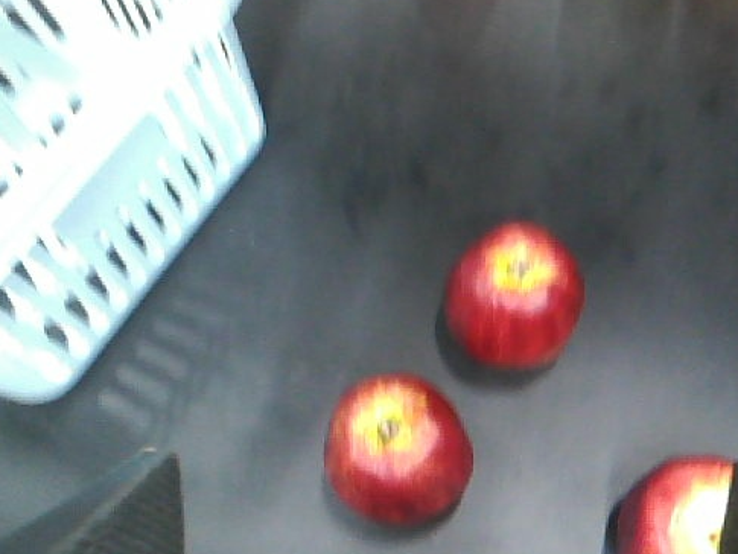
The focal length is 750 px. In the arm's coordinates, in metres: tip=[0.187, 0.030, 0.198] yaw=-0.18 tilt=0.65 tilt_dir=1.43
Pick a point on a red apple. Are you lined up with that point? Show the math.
Red apple: pixel (397, 448)
Where the gripper would land if it went straight down: (466, 526)
Offset right in the picture: about -0.030 m
Offset up in the picture: about 0.032 m
Picture right, in the arm's axes = (cos(yaw), sin(yaw)) = (cos(-0.18), sin(-0.18)) = (0.984, -0.179)
Picture up, in the arm's axes = (-sin(yaw), cos(yaw)) = (0.179, 0.984)
Move = offset right * picture right + offset up * picture up = -0.030 * (0.984, -0.179) + 0.032 * (0.179, 0.984) = (-0.024, 0.037) m
New position = tip + move = (0.187, 0.030) + (-0.024, 0.037) = (0.163, 0.067) m
Distance to move = sqrt((-0.024)^2 + 0.037^2) = 0.044 m
Lined up (within 0.02 m)? 0.044 >= 0.02, so no
